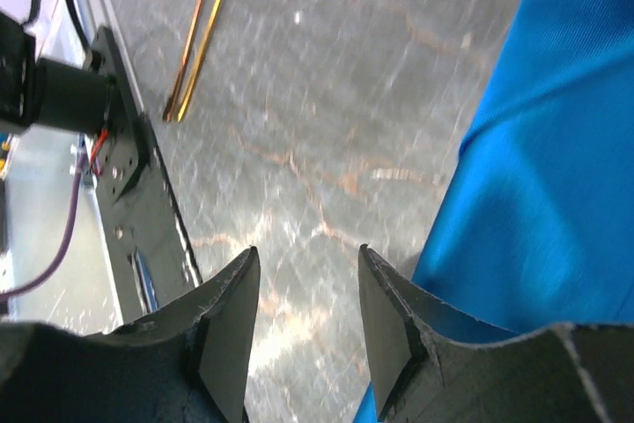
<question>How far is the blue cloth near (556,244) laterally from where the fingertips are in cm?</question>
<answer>right by 7.9cm</answer>
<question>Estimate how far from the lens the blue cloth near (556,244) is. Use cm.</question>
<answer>approx. 12.0cm</answer>
